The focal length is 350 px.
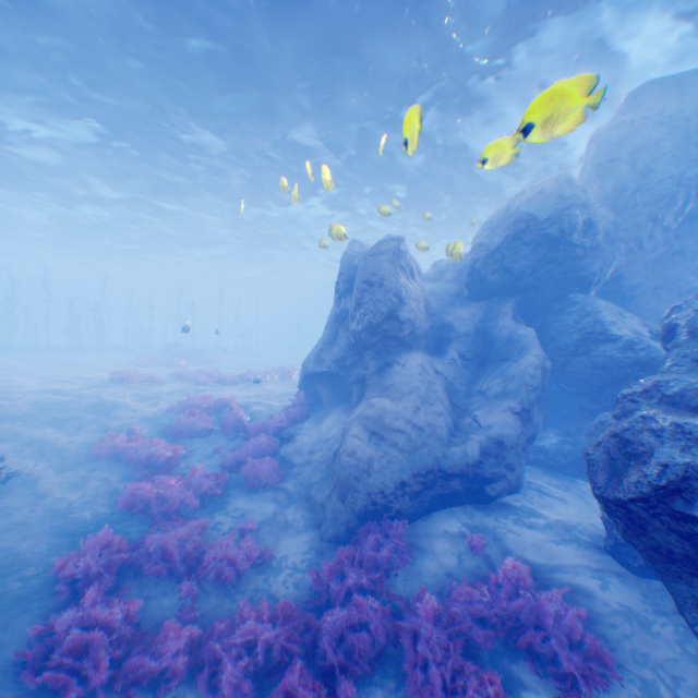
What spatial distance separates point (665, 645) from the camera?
559cm

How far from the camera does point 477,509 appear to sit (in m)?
8.56

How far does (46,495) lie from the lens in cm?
905

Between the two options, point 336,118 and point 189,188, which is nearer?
point 336,118

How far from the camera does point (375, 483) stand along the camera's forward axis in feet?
26.8

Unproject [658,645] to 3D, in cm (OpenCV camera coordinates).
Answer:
(497, 476, 561)

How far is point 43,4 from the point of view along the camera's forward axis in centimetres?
1057

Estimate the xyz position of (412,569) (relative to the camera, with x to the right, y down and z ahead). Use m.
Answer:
(1.33, 4.61, 7.29)

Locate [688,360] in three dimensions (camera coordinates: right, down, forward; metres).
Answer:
(6.29, 0.21, 6.46)

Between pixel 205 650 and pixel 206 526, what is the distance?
309 cm

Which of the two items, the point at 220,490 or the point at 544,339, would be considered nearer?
the point at 220,490

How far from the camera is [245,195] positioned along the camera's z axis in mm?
24922

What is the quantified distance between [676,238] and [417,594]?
553 inches

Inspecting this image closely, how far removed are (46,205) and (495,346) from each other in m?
36.9

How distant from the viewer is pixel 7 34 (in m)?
11.7

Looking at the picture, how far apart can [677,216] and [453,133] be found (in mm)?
9471

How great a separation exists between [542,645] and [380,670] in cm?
266

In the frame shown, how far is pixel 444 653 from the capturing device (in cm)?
566

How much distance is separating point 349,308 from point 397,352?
2.48m

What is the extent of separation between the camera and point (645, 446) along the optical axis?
16.5 ft

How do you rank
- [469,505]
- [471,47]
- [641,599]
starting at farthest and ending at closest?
[471,47] → [469,505] → [641,599]

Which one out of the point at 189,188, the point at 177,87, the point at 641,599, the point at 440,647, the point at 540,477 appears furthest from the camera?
the point at 189,188

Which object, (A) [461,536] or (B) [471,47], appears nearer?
(A) [461,536]
